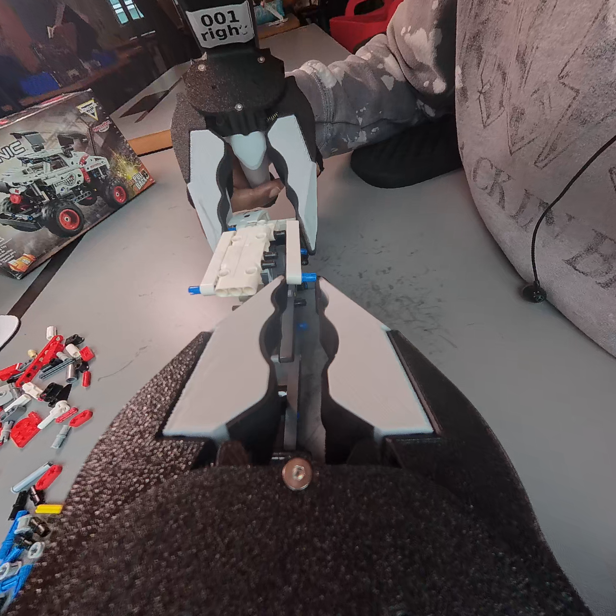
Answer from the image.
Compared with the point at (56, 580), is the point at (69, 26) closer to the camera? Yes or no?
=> no
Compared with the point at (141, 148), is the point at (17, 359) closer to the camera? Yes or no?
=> yes
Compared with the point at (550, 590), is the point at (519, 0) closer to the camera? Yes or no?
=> no
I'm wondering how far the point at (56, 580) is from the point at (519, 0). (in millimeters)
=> 319 mm
